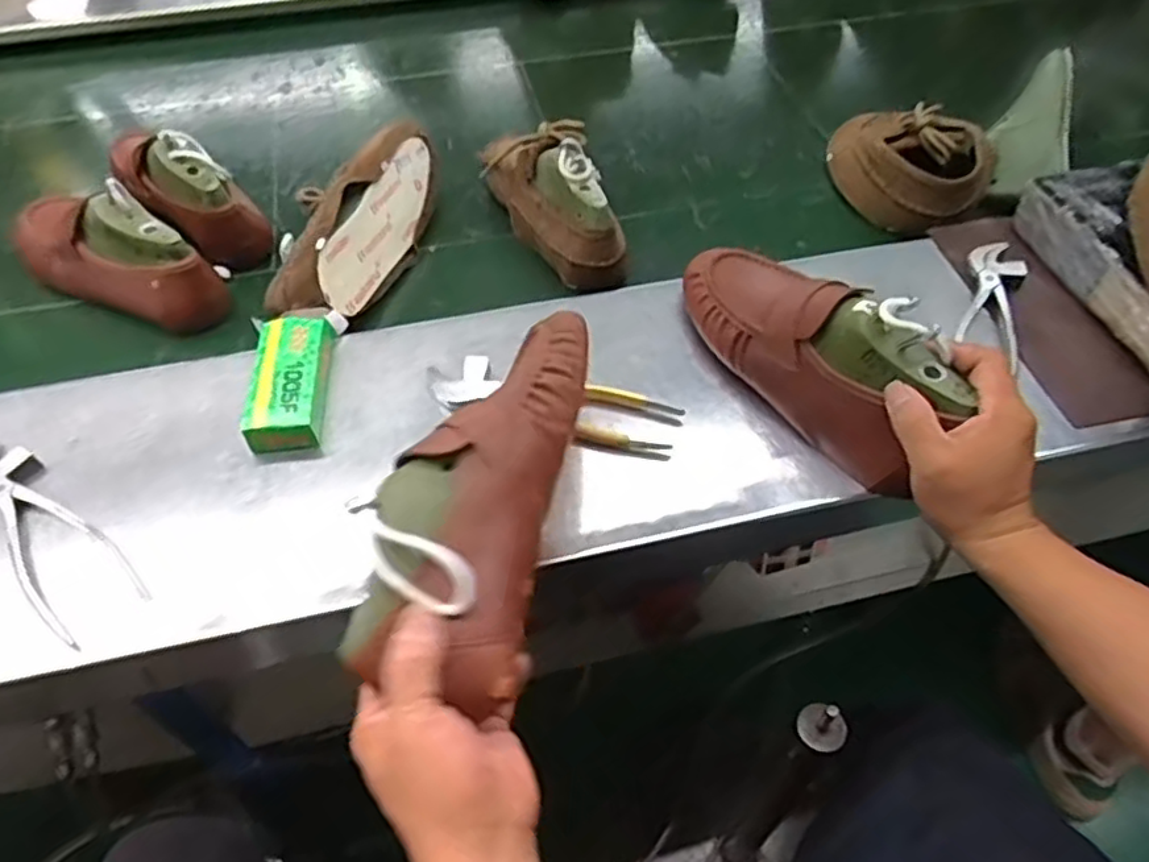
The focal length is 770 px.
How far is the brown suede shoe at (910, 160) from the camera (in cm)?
79.5
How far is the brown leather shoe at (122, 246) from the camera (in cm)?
69.7
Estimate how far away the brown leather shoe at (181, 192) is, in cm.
76.5
